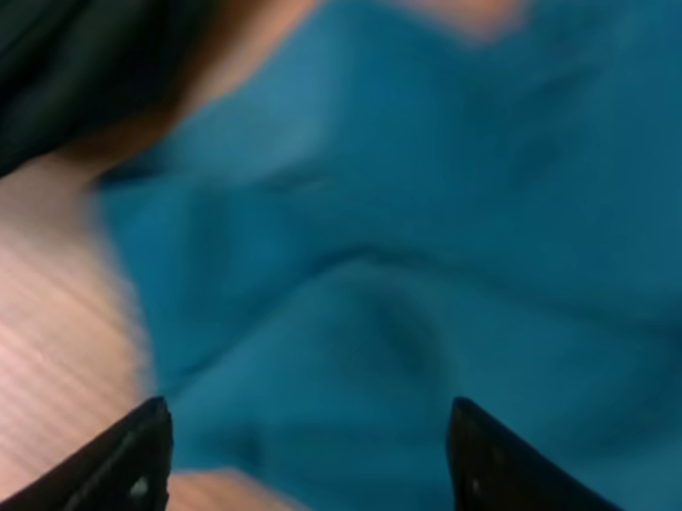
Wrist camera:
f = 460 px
Prompt: Roughly how far is the spot at (193, 90) from the spot at (431, 124) in the actual scene? In centimetres, please.
Response: About 10.4 cm, straight-line.

Prompt: Can you estimate how far the spot at (645, 41) is from the spot at (33, 81)? In centimetres, please.
Response: I get 26.9 cm.

Prompt: Can you tell how far the spot at (613, 322) is from the camera? In centimetres, please.
Response: Looks like 23.1 cm.

Prompt: From where the camera stands, is the spot at (645, 41) or the spot at (33, 81) closer?
Response: The spot at (33, 81) is closer to the camera.

Prompt: Estimate how far from the lens the spot at (209, 477) is. In centimetres, please.
Response: I'd estimate 18.8 cm.

